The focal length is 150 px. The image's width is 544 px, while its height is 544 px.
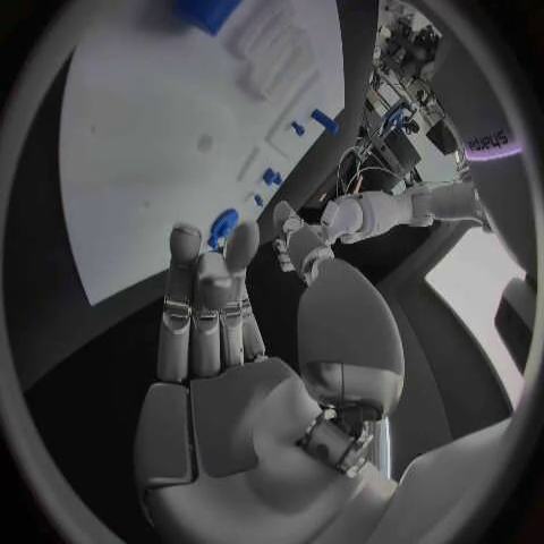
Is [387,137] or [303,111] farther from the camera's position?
[387,137]

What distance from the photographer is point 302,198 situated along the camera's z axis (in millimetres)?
622

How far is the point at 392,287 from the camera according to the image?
219.0 centimetres

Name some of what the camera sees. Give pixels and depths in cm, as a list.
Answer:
- gear (223, 224): 27.3 cm

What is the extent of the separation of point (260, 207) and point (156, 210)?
26.3 cm

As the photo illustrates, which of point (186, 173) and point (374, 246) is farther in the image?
point (374, 246)

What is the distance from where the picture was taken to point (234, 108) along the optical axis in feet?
0.39

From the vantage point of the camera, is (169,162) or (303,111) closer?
(169,162)

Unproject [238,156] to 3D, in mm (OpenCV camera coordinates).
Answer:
(-40, -123, 182)

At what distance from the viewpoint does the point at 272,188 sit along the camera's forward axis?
33.3 centimetres

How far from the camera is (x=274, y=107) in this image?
0.15 metres

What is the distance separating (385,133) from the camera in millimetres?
858

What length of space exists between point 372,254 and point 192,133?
3132mm

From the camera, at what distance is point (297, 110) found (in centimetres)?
17.2

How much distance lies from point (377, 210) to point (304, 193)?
301 millimetres

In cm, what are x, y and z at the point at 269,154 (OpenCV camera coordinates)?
(0.1, -15.2, 22.2)

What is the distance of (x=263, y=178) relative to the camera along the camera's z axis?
25.3 cm

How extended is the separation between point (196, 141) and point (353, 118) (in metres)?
0.44
